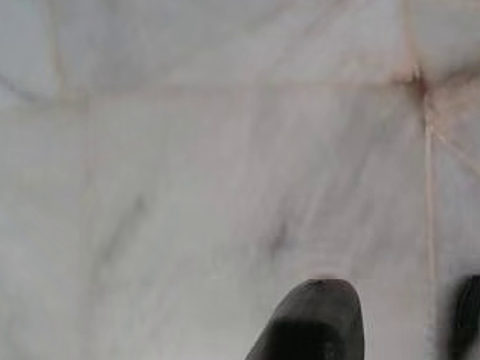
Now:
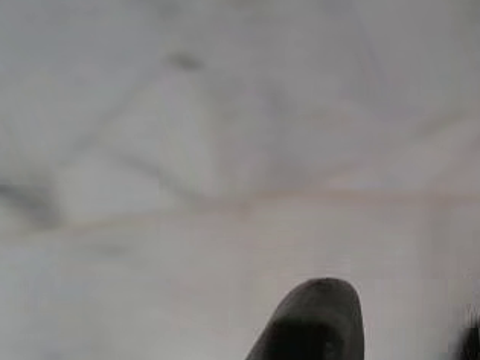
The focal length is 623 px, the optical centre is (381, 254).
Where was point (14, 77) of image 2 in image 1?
out of view
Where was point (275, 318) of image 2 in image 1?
on the gripper
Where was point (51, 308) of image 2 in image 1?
out of view
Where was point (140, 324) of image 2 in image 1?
out of view
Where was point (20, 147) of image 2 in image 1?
out of view
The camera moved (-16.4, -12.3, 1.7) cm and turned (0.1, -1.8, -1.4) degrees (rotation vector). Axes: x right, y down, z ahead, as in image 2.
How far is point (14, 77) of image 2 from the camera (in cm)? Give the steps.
In image 1: out of view, so can't triangulate
Depth by eye ≈ 76.7 cm
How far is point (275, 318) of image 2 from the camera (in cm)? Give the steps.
In image 1: it moves with the camera, so can't triangulate
Depth by eye ≈ 8.9 cm
